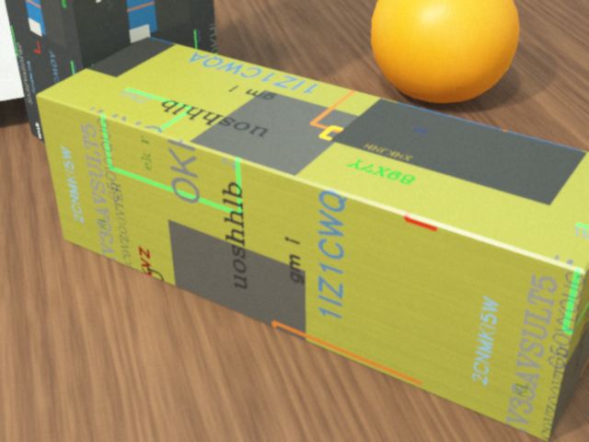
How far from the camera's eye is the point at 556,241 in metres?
0.252

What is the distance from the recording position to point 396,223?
0.882 feet

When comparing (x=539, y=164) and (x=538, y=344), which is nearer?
(x=538, y=344)

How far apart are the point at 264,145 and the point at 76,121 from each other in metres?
0.078

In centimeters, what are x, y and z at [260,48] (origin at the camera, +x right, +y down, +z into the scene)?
(-2.0, -10.5, 53.6)

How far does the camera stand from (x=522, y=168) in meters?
0.285

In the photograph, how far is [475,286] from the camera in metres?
0.264

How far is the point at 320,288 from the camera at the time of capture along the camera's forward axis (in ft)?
0.990

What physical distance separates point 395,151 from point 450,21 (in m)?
0.155

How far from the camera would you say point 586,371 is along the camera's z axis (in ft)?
1.003

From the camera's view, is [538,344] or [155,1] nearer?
[538,344]

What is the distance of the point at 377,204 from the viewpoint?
27.0cm

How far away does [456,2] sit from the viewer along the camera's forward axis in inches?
16.80

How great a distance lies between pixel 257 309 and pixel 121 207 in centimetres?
6.6

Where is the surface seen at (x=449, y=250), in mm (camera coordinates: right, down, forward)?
(46, 9, 263)

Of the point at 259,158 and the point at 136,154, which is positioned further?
the point at 136,154

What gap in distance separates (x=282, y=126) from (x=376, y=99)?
0.040m
